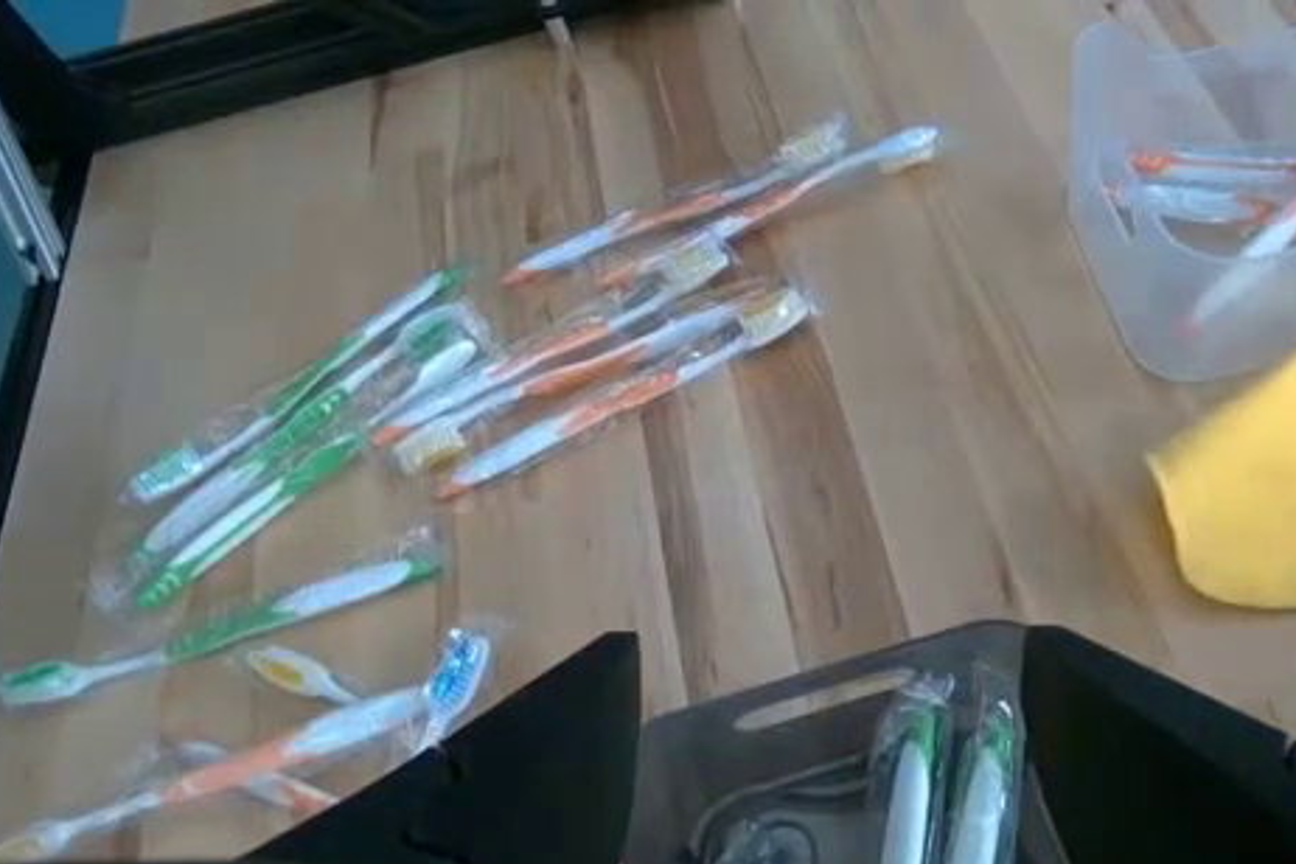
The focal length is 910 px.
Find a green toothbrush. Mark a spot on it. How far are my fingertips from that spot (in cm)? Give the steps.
Where the fingertips would meet: at (848, 661), depth: about 10.9 cm
Green toothbrush: at (49, 683), depth: about 37.5 cm
Ahead = object depth - fingertip depth = 37.5 - 10.9 = 26.6 cm
Right of the fingertips: about -30.8 cm
Down from the fingertips: about 5.5 cm
Total distance = sqrt(ahead^2 + right^2 + down^2) = sqrt(26.6^2 + (-30.8)^2 + 5.5^2) = 41.1 cm
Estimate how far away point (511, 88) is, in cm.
53.9
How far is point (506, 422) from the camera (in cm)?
41.8
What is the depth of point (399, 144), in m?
0.529
